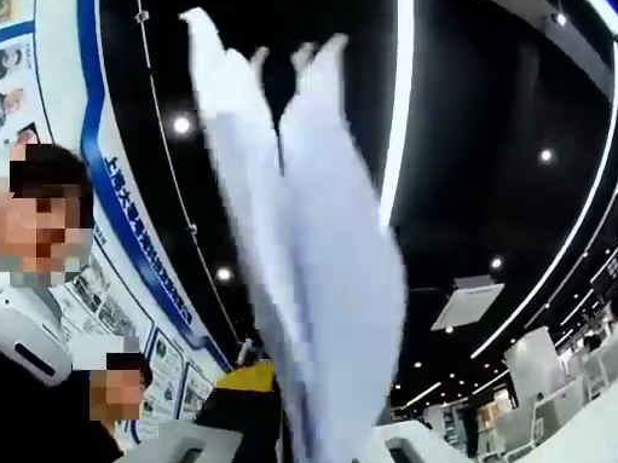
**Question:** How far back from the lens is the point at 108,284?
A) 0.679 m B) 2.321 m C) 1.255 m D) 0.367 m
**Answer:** C

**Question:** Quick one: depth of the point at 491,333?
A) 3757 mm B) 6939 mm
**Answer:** A

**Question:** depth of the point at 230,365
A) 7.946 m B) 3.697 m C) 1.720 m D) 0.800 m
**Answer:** B

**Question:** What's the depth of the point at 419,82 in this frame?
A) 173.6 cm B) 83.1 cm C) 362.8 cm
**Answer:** A

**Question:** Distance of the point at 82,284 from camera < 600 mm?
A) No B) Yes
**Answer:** A

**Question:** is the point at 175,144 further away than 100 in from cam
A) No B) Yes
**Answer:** A

